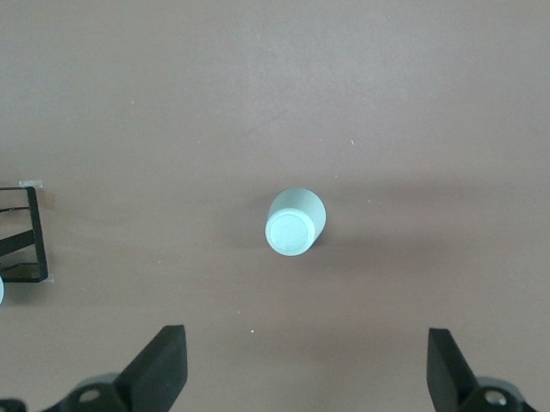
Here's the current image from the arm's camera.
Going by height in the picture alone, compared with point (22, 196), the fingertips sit lower.
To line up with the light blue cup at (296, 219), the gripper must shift left.
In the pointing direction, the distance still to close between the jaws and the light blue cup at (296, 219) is 30 centimetres.
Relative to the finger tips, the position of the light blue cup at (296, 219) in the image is higher.
